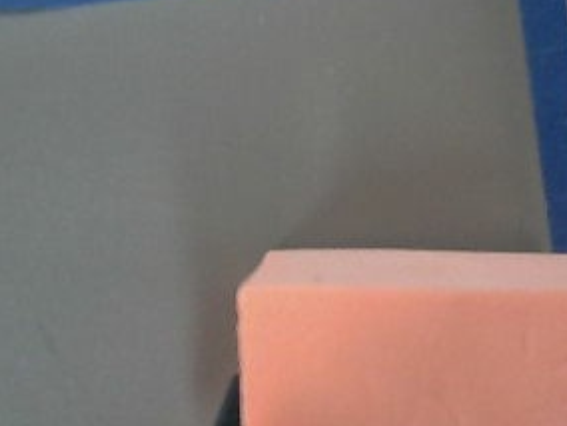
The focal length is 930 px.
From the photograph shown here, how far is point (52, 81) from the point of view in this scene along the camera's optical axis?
7.08 inches

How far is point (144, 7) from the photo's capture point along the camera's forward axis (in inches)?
7.11

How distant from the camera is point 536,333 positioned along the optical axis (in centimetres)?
11.7

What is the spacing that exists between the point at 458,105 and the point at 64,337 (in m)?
0.087

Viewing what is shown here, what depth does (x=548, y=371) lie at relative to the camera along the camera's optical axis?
11.7cm

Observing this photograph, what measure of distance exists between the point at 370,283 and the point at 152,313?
0.068m

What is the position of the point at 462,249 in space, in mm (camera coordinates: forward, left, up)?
(179, -35, -7)

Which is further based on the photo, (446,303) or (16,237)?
(16,237)

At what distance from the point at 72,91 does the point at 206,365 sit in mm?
58

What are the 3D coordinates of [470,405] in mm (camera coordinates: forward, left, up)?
(118, -24, -25)

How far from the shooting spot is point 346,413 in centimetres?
11.8

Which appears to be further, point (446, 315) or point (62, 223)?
point (62, 223)

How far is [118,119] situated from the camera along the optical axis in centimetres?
18.0

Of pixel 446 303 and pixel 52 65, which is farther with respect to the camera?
pixel 52 65

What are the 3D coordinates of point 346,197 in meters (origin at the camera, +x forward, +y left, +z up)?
(0.180, -0.012, 0.003)

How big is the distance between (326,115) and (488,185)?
0.035m

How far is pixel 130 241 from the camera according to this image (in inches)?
7.05

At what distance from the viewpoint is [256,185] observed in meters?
0.180

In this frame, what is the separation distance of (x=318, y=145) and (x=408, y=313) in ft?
0.223

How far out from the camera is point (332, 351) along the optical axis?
0.118 metres
